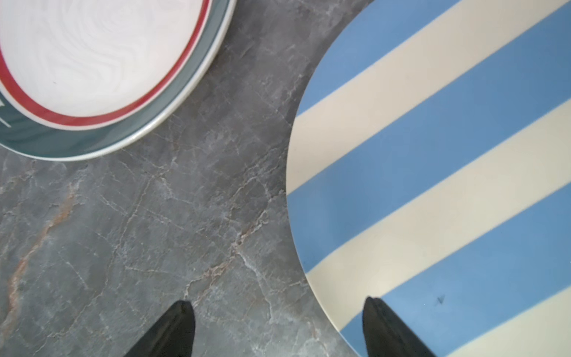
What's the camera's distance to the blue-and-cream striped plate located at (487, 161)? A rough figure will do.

12 centimetres, roughly.

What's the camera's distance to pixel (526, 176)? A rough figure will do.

12 centimetres, roughly.

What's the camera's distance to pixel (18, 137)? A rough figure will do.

14 centimetres, roughly.

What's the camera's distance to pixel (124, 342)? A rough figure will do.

15 centimetres, roughly.

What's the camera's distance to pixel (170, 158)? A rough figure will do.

15 centimetres, roughly.

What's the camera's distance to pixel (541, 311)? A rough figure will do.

11 centimetres, roughly.

